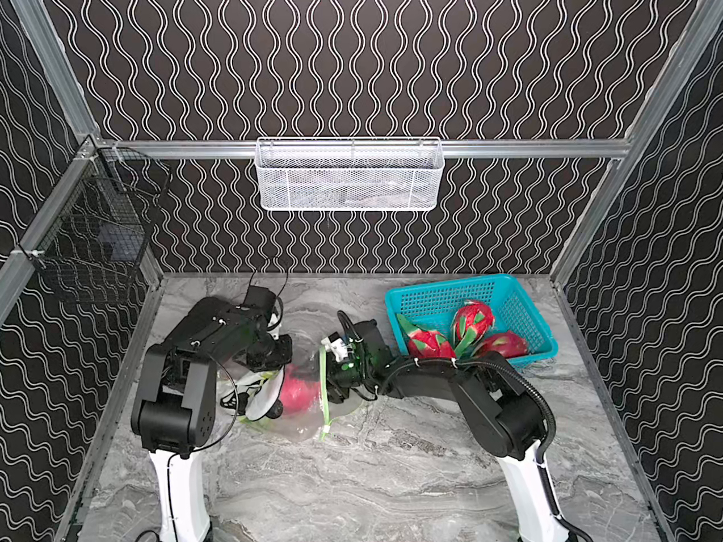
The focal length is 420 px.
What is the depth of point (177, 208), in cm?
110.6
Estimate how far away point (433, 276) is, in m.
1.278
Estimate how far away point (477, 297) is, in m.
1.110
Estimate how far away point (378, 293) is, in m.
1.213
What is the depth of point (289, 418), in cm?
95.3
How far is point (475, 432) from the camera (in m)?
0.597
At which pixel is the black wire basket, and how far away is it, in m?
(101, 231), 0.927 m
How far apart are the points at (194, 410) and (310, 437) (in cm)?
33.6
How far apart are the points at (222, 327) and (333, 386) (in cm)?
30.1
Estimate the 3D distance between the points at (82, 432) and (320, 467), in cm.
53.4
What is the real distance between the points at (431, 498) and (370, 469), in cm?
13.2
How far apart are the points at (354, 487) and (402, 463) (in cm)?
11.4
